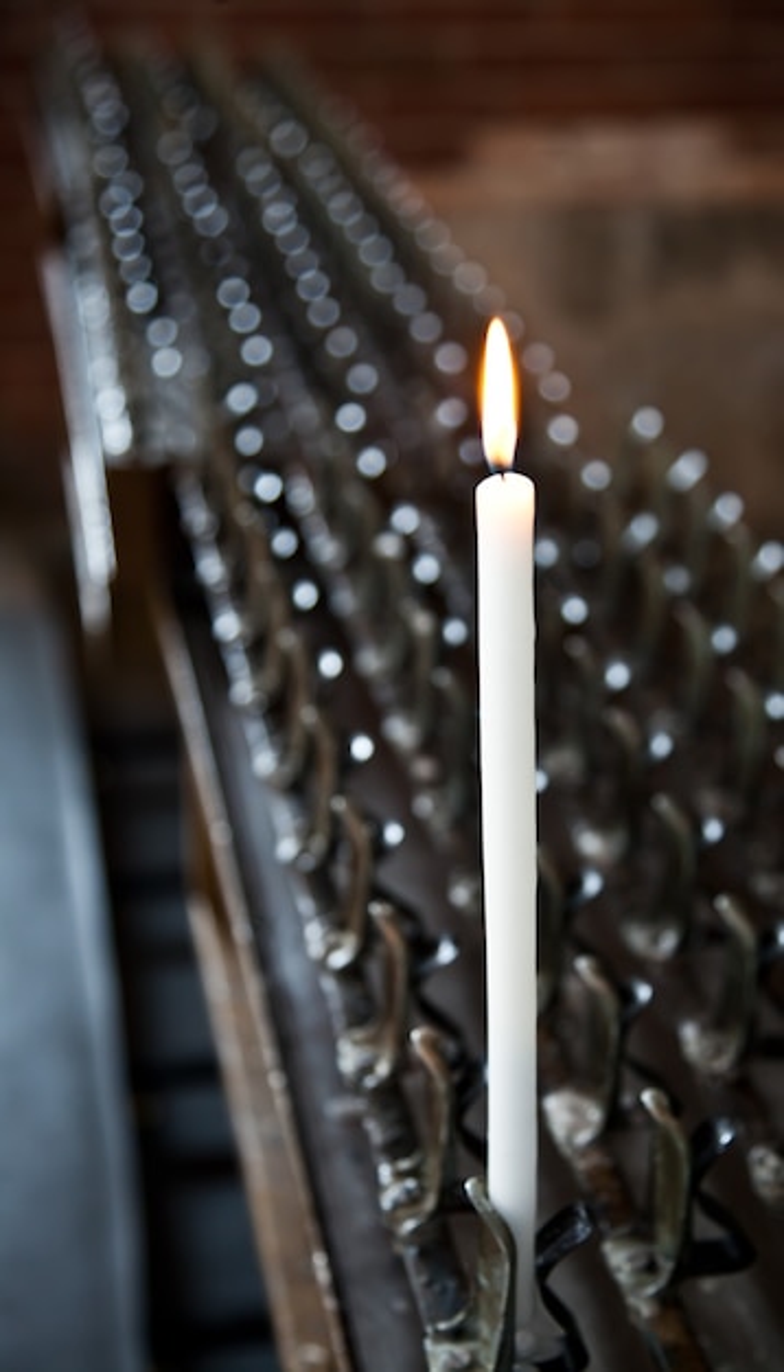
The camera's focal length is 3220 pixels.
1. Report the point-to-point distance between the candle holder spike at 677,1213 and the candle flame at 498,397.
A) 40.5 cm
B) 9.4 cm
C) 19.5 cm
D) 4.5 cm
C
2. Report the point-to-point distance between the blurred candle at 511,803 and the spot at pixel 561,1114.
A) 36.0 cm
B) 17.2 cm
B
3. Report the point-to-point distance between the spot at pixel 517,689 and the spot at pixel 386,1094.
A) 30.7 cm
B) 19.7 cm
B
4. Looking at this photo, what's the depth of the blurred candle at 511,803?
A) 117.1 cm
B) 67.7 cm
B
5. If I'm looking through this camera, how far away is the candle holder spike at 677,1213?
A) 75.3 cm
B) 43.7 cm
A
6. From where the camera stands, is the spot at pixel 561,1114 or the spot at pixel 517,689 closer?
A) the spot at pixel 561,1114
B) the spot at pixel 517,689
B
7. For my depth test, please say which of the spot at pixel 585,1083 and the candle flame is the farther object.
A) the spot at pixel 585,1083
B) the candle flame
A
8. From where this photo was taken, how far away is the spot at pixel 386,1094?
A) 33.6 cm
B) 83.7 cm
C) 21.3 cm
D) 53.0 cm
B
